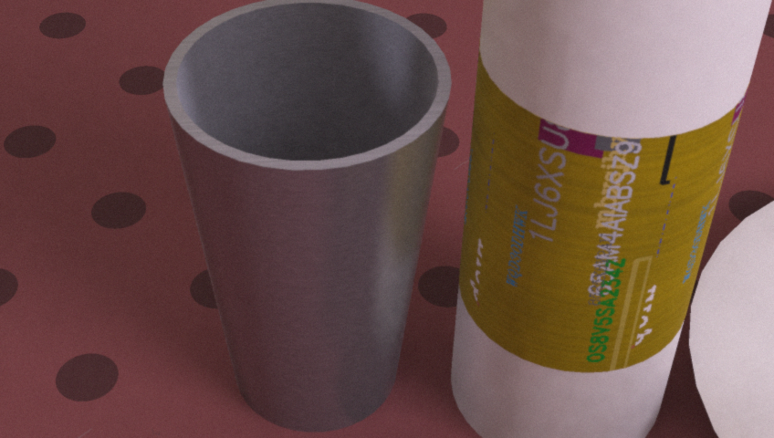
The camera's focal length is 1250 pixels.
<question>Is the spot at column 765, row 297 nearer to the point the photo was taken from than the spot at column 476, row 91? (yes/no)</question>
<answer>No.</answer>
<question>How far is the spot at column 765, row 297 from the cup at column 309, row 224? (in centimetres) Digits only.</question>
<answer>15.8</answer>
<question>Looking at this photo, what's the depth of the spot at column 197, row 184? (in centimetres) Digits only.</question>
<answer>28.5</answer>
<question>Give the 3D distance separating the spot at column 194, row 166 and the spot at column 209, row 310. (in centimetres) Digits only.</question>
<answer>10.3</answer>
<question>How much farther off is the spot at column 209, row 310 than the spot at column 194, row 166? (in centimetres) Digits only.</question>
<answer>9.5</answer>
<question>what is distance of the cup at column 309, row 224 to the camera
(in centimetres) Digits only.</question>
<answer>27.7</answer>
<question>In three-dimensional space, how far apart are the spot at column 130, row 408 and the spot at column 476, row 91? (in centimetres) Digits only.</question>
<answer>13.8</answer>
